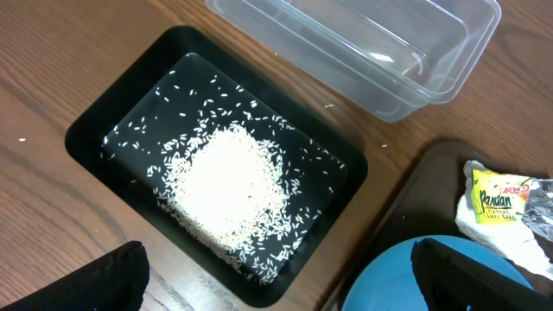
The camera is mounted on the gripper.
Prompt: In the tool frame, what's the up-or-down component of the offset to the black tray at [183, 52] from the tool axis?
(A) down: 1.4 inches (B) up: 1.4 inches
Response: B

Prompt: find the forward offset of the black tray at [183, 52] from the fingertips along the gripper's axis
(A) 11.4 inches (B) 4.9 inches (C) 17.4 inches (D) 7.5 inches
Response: A

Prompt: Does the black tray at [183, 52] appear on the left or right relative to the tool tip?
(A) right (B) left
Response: B

